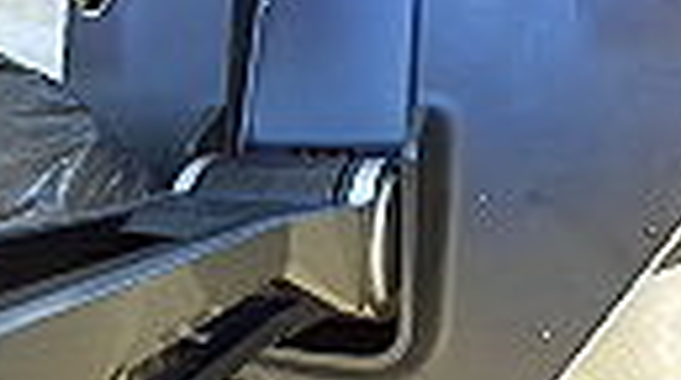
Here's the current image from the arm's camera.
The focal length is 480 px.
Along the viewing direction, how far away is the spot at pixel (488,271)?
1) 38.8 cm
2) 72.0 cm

1)

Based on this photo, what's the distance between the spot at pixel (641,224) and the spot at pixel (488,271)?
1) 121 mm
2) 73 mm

1)

